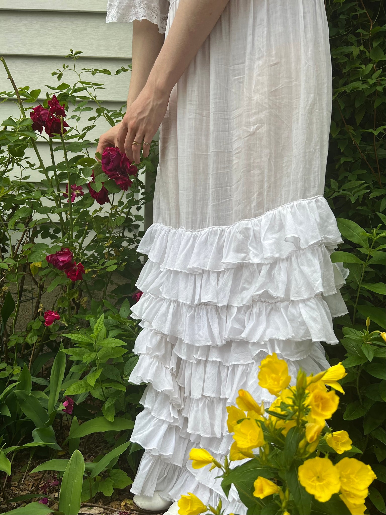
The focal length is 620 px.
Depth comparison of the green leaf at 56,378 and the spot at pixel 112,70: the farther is the spot at pixel 112,70.
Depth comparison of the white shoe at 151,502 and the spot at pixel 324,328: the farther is the white shoe at 151,502.
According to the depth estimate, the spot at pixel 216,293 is 1.18 m from the camera.
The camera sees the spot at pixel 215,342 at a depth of 1.19 m.
